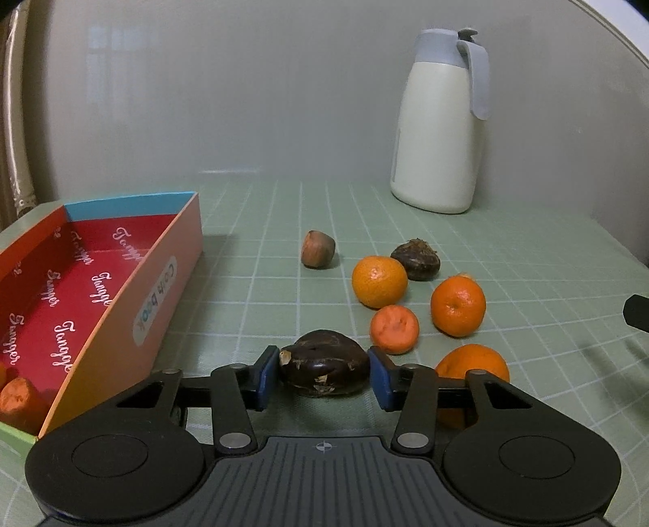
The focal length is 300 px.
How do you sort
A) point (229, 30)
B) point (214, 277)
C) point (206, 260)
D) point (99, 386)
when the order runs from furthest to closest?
point (229, 30) > point (206, 260) > point (214, 277) > point (99, 386)

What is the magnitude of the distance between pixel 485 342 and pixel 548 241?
30.3 cm

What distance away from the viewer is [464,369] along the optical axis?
121 mm

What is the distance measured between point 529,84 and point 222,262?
609mm

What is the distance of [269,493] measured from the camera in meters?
0.044

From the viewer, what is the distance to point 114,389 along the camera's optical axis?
106mm

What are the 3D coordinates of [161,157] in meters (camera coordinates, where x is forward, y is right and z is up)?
(0.455, -0.291, 0.219)

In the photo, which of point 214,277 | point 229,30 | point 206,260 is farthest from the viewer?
point 229,30

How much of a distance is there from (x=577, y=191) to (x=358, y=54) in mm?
561

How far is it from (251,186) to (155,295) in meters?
0.337

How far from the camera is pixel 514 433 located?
5.5 cm

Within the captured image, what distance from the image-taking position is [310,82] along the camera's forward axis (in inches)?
16.00

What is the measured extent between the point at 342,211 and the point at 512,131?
387mm

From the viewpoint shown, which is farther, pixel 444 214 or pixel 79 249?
pixel 444 214

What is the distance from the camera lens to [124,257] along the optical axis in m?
0.249

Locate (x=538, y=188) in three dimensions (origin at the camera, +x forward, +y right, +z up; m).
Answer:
(0.495, 0.447, 0.191)

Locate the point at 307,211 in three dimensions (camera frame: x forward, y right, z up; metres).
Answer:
(0.371, -0.021, 0.086)

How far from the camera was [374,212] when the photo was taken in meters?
0.378

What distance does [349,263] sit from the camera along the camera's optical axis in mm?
266

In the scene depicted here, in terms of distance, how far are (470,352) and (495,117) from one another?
50.4 centimetres

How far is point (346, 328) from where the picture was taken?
197 millimetres

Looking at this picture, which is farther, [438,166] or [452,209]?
[452,209]

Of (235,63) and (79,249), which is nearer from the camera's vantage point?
(79,249)
